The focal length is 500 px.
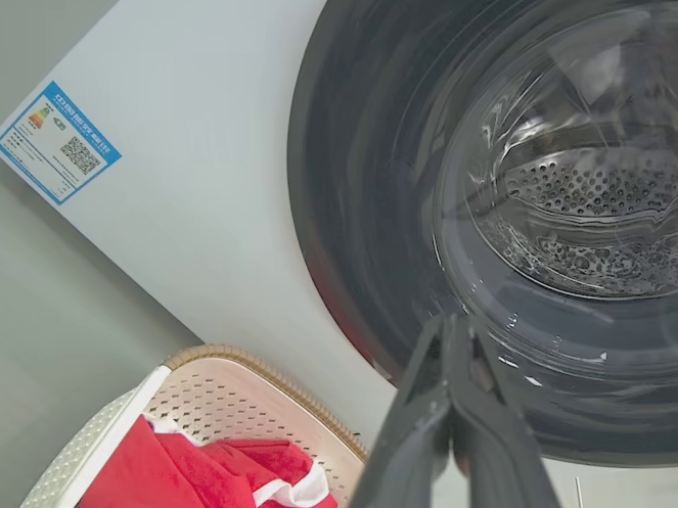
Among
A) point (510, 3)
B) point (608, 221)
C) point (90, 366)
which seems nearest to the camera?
point (510, 3)

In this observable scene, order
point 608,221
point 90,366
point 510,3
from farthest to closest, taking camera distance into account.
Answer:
point 90,366
point 608,221
point 510,3

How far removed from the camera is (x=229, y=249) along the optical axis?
48.4cm

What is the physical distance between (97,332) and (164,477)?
0.175 meters

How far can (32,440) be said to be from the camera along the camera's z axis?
455mm

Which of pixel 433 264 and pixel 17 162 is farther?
pixel 17 162

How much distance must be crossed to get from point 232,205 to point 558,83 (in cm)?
27.6

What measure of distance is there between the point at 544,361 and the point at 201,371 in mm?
310

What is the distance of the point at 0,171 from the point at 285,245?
289 mm

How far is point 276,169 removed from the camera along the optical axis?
41.3 centimetres

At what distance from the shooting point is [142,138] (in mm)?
453

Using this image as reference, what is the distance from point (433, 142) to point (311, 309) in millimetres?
204

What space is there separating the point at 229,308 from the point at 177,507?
19.1 centimetres

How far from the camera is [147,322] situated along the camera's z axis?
1.903ft

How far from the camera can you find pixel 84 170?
0.500m

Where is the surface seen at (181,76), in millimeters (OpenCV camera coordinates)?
(-110, -127, 406)

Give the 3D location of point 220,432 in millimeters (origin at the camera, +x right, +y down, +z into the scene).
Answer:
(-119, 184, 526)

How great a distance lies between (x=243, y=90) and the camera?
389mm

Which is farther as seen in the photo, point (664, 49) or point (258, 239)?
point (258, 239)

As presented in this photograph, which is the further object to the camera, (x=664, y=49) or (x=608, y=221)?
(x=608, y=221)

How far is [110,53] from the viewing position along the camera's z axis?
0.421m

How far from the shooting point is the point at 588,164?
36.1cm

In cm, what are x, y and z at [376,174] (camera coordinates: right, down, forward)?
(2.9, -5.6, 36.7)
